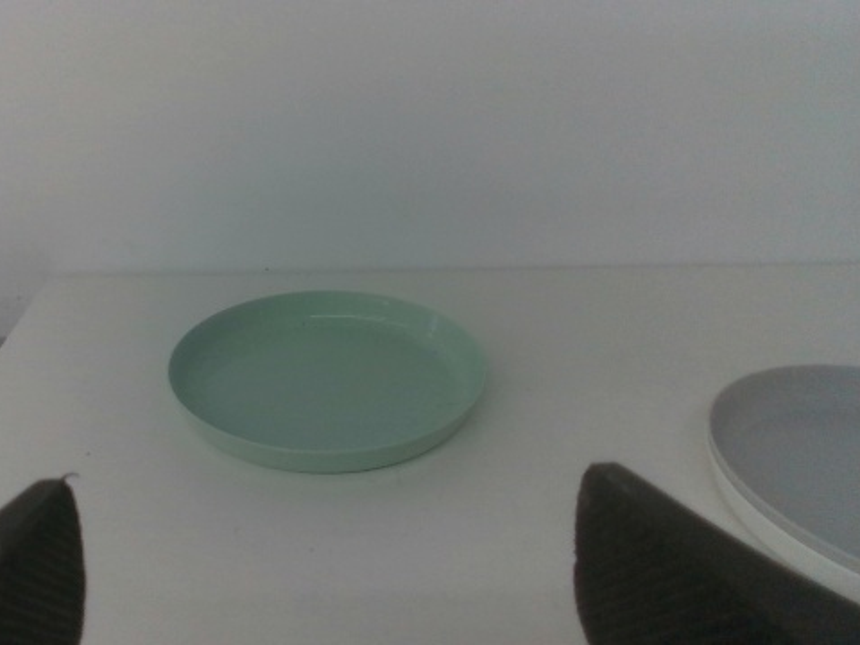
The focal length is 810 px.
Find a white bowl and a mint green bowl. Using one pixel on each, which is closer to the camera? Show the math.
White bowl: pixel (780, 525), depth ≈ 34.1 cm
Mint green bowl: pixel (326, 378), depth ≈ 48.2 cm
Compare the depths: 34.1 < 48.2
Closer to the camera: white bowl
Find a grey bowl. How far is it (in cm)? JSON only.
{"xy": [814, 430], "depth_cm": 42.7}
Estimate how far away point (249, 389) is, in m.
0.473
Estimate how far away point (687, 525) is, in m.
0.095
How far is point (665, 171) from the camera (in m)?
0.600
